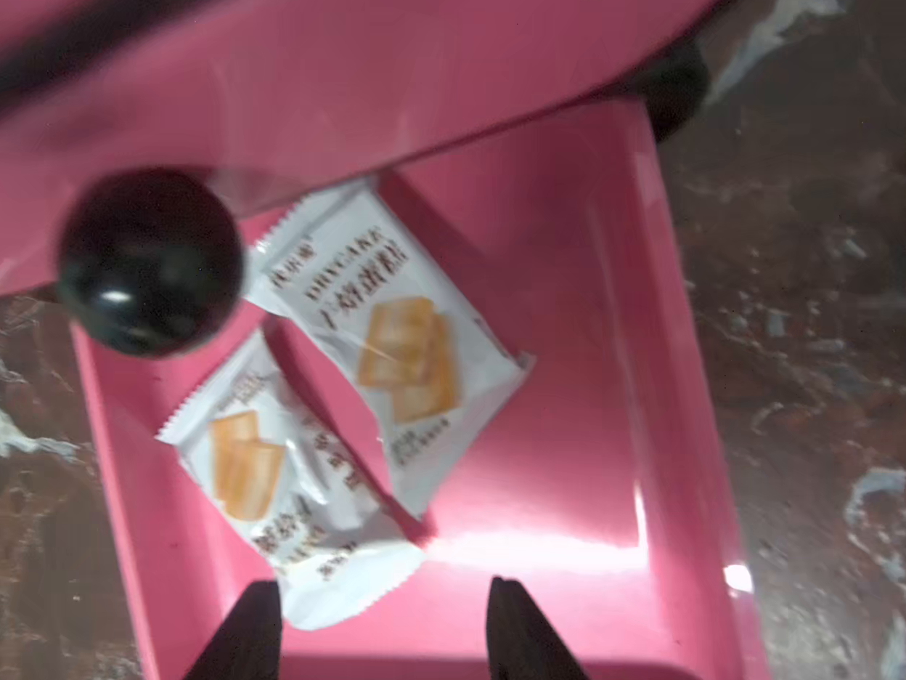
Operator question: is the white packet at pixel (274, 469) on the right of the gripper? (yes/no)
no
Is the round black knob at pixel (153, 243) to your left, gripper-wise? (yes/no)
yes
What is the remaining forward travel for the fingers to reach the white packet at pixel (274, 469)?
approx. 55 mm
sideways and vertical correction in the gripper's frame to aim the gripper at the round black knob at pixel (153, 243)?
36 mm to the left and 65 mm up
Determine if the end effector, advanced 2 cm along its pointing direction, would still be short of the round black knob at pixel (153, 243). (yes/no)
no
